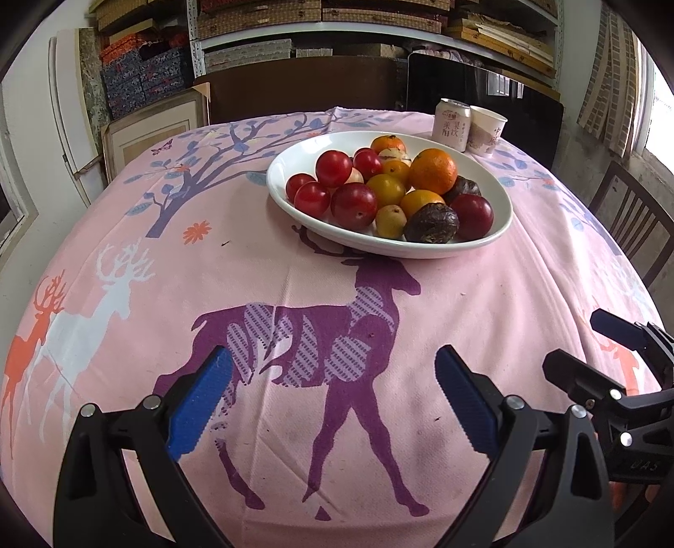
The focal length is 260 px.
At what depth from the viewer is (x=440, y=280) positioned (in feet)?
0.620

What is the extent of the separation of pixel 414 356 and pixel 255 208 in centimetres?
20.3

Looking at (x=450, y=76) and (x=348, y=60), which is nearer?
(x=348, y=60)

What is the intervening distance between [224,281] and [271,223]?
2.89 inches

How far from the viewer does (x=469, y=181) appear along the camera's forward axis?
0.242 m

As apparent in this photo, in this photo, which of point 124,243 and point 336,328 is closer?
point 336,328

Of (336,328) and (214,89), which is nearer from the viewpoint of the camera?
(336,328)

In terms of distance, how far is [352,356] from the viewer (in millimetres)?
153

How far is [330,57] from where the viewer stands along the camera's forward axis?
792mm

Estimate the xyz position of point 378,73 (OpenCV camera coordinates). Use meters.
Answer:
(0.196, -0.879, 0.849)

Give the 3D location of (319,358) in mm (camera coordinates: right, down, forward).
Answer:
(-8, 49, 152)

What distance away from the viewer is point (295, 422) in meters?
0.126

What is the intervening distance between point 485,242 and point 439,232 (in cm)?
3.9

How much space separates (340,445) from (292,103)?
46.67 inches

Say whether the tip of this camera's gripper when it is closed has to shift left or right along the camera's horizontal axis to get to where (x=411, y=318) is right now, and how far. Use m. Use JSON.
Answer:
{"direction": "right", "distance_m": 0.053}

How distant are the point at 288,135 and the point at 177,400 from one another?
451mm

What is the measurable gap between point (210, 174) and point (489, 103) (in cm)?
252.0

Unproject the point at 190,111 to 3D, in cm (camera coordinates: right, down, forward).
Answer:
(-62.4, -72.6, 83.2)

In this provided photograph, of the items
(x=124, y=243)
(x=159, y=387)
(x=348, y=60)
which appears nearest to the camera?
(x=159, y=387)

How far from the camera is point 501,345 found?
0.496 ft

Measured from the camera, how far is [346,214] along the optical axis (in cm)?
19.6

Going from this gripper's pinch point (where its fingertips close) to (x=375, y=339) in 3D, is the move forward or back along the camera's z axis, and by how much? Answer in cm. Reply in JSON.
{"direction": "forward", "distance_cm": 2.9}

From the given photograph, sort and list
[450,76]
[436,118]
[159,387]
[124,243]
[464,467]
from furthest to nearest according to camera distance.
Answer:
[450,76] → [436,118] → [124,243] → [159,387] → [464,467]

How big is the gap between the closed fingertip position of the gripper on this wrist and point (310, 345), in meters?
0.032

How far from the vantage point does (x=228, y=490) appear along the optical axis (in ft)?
0.313

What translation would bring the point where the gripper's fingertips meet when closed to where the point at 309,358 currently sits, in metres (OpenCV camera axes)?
(-0.014, 0.014, 0.022)

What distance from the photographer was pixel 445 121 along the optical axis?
34.3 cm
